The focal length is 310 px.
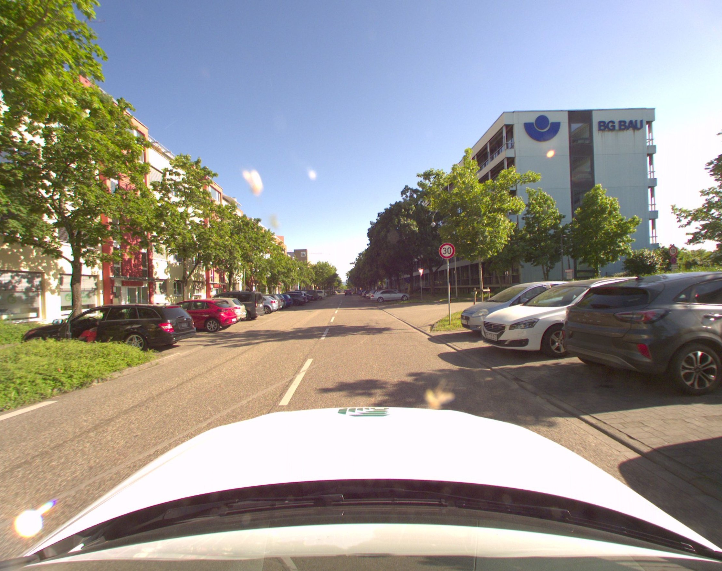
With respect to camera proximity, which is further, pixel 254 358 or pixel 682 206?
pixel 682 206

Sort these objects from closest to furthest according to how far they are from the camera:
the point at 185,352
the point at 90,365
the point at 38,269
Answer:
1. the point at 90,365
2. the point at 185,352
3. the point at 38,269

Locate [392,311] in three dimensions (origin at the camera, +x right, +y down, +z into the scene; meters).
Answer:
(2.14, 1.78, 21.29)

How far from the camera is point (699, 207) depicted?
18796 mm

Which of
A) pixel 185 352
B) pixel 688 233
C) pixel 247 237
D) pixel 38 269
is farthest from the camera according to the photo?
pixel 247 237

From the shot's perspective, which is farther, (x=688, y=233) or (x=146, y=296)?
(x=146, y=296)

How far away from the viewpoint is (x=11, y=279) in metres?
16.2

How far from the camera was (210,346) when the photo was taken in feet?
32.9

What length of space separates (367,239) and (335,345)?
102 ft

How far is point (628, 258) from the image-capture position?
2935 cm

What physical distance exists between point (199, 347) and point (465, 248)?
35.7ft

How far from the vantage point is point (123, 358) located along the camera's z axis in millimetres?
7035

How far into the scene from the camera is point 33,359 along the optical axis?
612cm

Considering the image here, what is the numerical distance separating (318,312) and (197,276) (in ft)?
67.3

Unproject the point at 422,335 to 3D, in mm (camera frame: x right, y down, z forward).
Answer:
(2065, 1670, 10569)

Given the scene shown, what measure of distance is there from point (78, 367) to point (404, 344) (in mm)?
7271

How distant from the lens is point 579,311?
5.08 meters

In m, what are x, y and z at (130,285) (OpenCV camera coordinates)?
(-17.85, 0.00, 24.11)

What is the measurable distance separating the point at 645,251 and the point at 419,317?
85.6 ft

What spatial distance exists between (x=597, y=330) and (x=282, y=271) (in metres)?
49.9

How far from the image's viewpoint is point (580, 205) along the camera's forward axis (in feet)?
94.1

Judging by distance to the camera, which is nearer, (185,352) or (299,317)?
(185,352)

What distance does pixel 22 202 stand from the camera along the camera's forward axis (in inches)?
505
